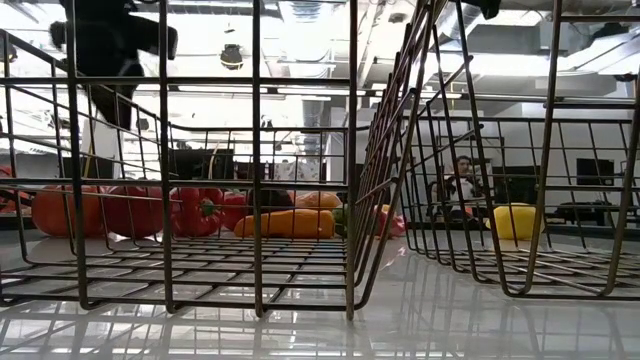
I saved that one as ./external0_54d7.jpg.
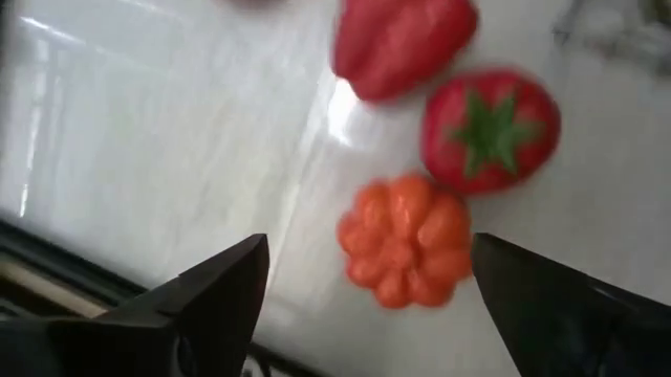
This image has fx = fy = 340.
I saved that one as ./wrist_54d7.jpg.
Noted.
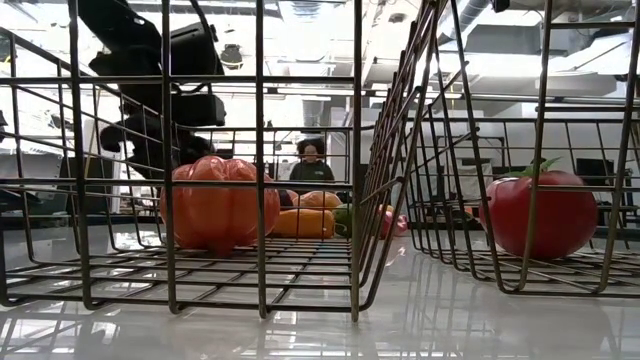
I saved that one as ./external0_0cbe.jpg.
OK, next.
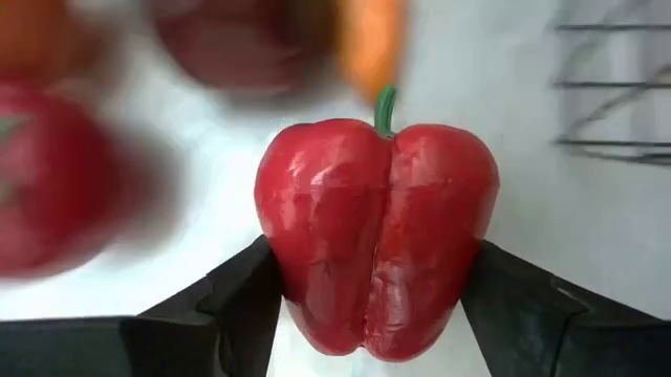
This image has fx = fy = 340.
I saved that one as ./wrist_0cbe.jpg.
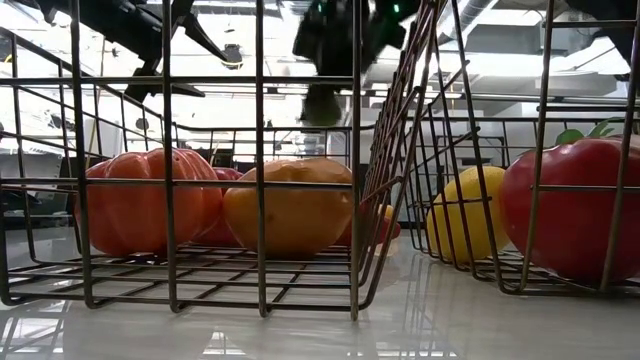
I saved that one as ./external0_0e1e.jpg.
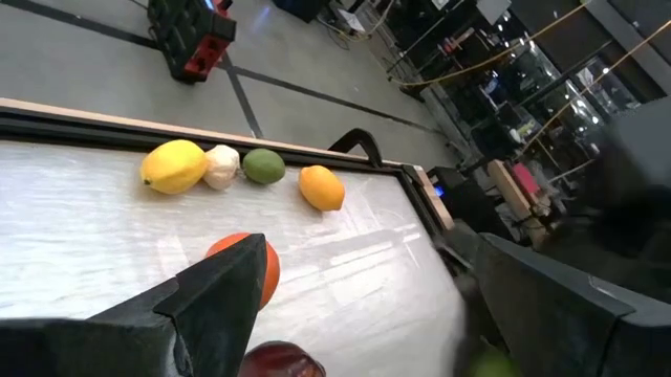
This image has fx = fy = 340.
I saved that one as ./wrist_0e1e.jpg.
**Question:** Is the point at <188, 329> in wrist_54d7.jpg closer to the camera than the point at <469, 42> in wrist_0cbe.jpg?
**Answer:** Yes

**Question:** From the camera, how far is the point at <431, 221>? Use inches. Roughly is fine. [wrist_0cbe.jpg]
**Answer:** 3 inches

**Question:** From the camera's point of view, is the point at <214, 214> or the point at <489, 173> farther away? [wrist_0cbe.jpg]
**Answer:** The point at <214, 214>

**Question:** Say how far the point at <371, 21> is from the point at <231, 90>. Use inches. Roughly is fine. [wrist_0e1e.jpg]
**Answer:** 139 inches

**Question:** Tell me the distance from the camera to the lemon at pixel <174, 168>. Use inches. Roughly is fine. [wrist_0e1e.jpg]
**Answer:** 12 inches

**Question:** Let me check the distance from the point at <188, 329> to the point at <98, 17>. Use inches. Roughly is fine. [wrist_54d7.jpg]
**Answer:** 12 inches

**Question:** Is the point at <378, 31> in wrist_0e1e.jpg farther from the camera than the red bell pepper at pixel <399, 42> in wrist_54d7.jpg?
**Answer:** Yes

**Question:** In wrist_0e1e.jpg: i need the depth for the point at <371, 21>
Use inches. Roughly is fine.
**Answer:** 188 inches

